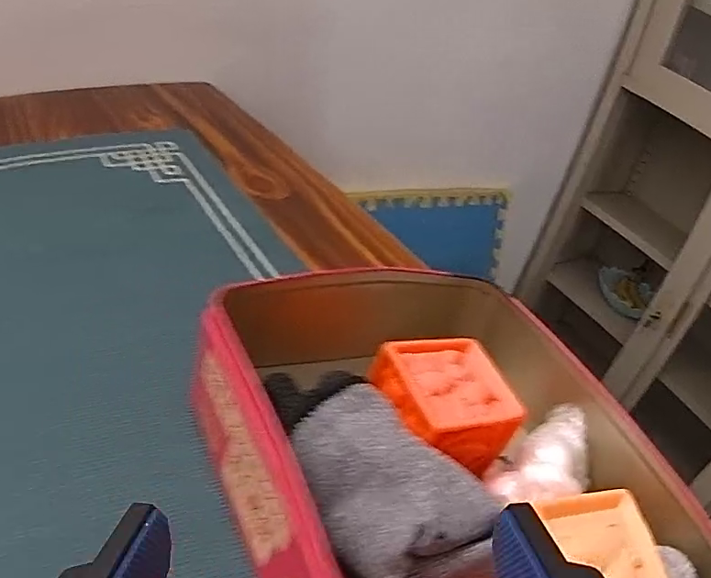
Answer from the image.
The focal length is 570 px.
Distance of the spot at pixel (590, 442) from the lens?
approximately 27.1 cm

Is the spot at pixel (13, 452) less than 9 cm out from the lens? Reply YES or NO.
NO

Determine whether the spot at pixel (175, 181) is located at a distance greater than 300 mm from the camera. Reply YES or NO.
YES

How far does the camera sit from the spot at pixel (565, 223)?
approximately 141.6 cm

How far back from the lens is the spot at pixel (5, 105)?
approximately 53.2 cm

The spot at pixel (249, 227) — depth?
approximately 41.7 cm

